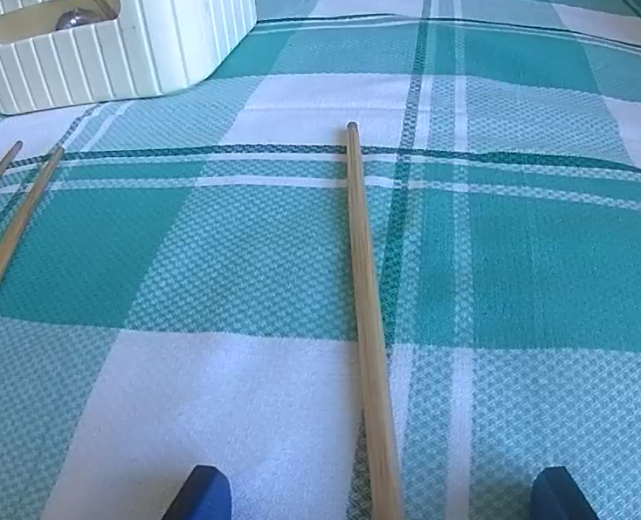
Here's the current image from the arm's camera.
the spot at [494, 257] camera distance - 16.4 cm
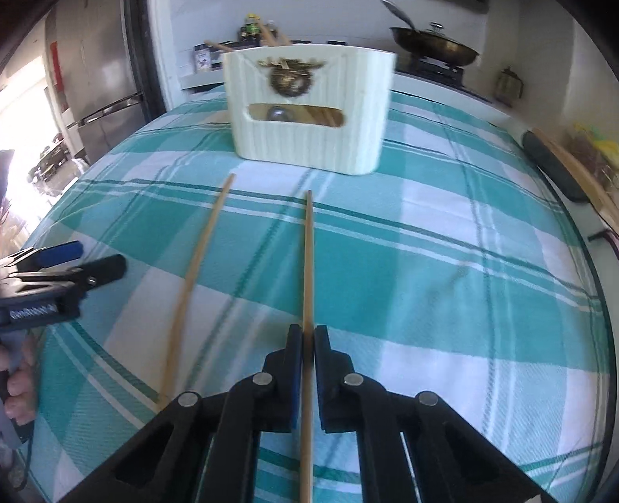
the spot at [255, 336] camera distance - 12.6 cm
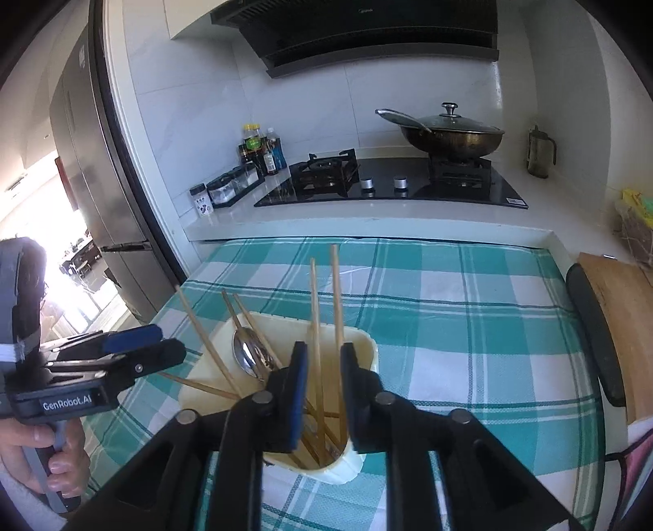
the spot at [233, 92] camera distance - 81.5 cm
